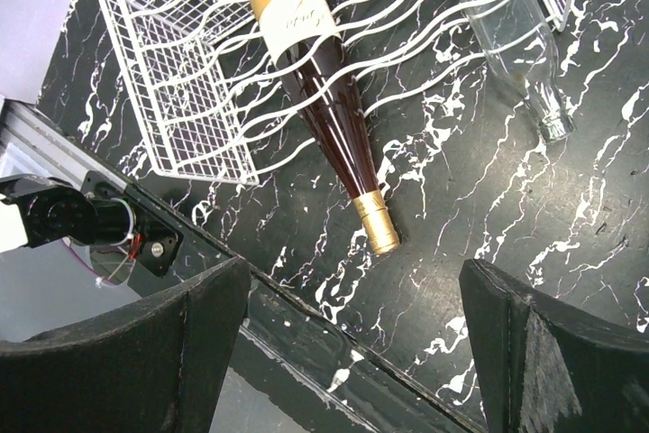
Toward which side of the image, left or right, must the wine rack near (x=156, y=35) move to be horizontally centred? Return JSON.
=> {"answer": "right"}
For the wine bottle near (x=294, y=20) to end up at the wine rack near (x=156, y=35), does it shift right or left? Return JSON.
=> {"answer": "left"}
